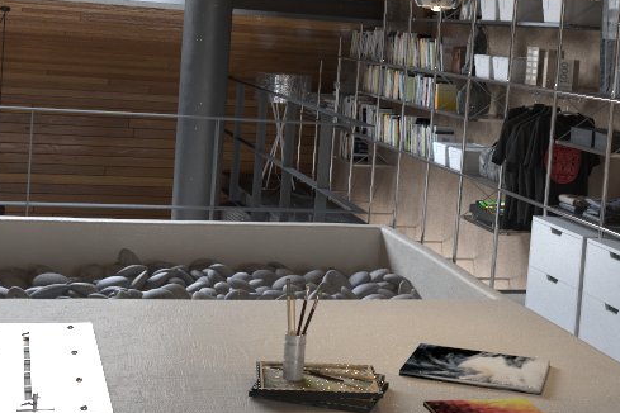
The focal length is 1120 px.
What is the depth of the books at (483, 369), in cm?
284.5
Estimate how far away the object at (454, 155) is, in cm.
712.6
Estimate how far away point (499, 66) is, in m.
6.49
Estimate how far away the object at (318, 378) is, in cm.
256.8
